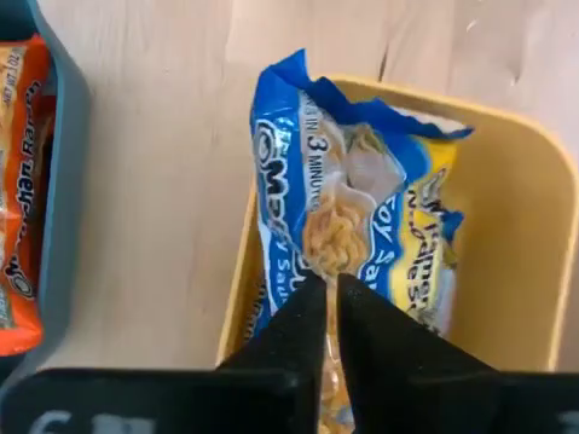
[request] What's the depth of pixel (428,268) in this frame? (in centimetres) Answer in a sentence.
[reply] I'd estimate 15.1 centimeters.
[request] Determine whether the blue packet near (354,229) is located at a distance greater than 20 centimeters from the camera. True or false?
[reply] false
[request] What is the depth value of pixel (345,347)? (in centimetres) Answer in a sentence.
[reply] Its depth is about 9.0 centimeters.
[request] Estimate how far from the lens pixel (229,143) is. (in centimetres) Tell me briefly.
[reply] Roughly 24.9 centimeters from the viewpoint.
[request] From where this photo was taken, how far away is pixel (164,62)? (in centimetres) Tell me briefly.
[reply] Close to 24.9 centimeters.
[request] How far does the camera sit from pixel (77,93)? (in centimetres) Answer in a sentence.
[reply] Its depth is about 20.5 centimeters.
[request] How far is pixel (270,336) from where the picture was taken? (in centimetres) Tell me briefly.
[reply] Maybe 6.9 centimeters.
